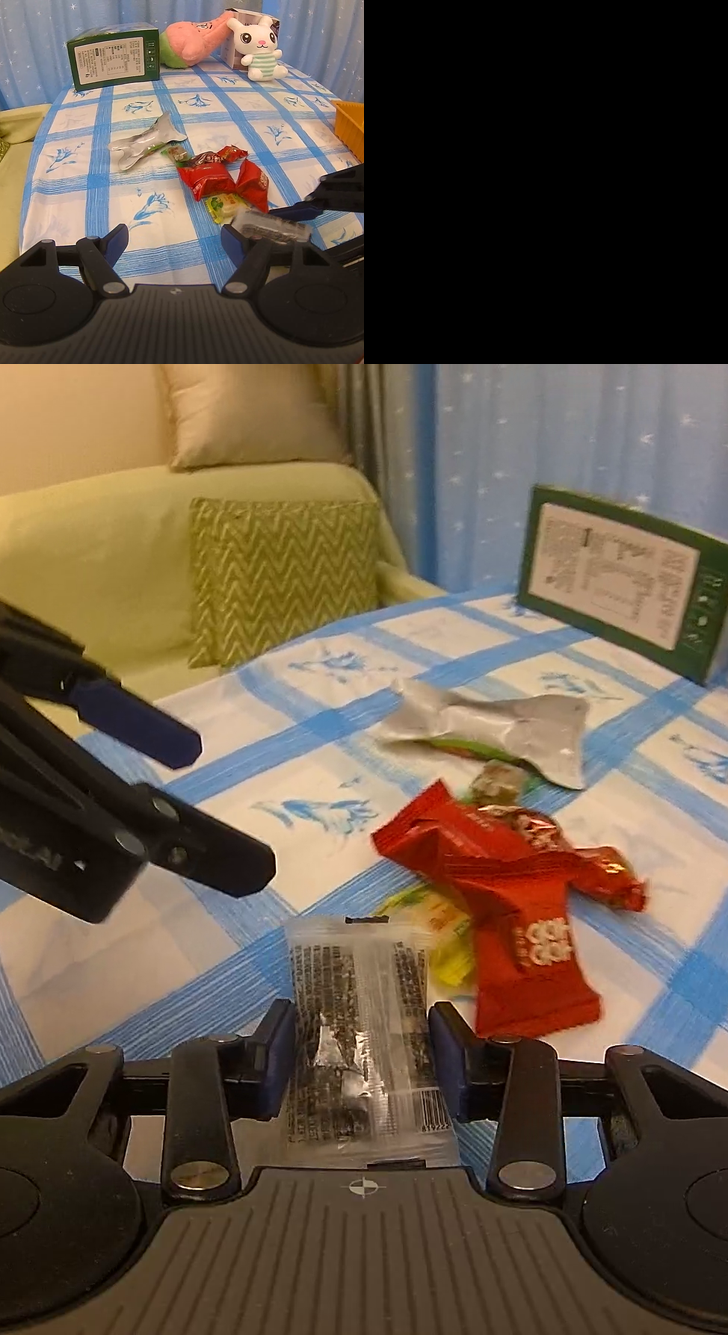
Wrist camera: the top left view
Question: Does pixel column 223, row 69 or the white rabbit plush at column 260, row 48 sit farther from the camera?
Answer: pixel column 223, row 69

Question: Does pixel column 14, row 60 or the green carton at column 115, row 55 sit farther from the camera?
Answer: pixel column 14, row 60

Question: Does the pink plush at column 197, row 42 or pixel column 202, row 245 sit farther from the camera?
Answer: the pink plush at column 197, row 42

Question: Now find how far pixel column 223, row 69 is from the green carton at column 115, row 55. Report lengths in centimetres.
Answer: 29.9cm

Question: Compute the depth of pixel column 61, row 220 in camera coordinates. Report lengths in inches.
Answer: 8.1in

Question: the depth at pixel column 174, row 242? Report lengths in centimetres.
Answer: 20.2cm

